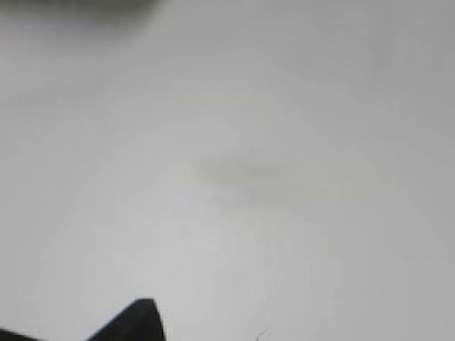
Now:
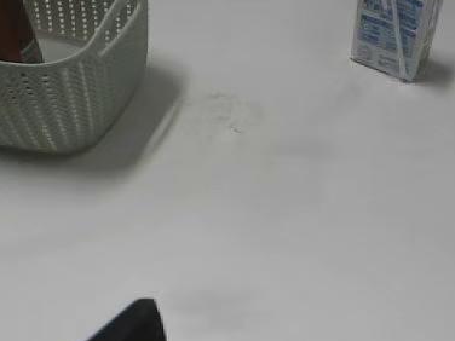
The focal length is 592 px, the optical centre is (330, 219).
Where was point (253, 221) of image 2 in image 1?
[287, 71]
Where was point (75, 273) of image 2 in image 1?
[89, 128]
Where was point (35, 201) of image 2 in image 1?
[37, 37]
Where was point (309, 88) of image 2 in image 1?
out of view
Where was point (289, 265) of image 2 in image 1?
[328, 127]
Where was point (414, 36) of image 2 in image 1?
out of view
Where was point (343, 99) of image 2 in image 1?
out of view
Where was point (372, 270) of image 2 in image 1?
[422, 136]
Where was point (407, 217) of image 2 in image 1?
out of view
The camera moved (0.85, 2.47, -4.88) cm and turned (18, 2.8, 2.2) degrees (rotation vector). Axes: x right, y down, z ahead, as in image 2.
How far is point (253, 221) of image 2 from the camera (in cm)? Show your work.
In image 1: (287, 71)
Lens distortion: small
Without the rotation = (287, 71) rotated by (-18, -2.8, -2.2) degrees = (257, 262)
Shift in y = 262 - 221 = 41 px
Pixels from centre = 262 - 219 = 43 px
Depth = (focal length * move down - pixels from centre * move ahead) / shift = (592 * 2.47 - 43 * (-4.88)) / 41 = (1462.24 - (-209.84)) / 41 = 1672.08 / 41 = 40.8 cm
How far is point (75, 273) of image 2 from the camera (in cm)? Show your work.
In image 1: (89, 128)
Lens distortion: small
Without the rotation = (89, 128) rotated by (-18, -2.8, -2.2) degrees = (54, 326)
Shift in y = 326 - 273 = 53 px
Pixels from centre = 326 - 219 = 107 px
Depth = (focal length * move down - pixels from centre * move ahead) / shift = (592 * 2.47 - 107 * (-4.88)) / 53 = (1462.24 - (-522.16)) / 53 = 1984.4 / 53 = 37.4 cm
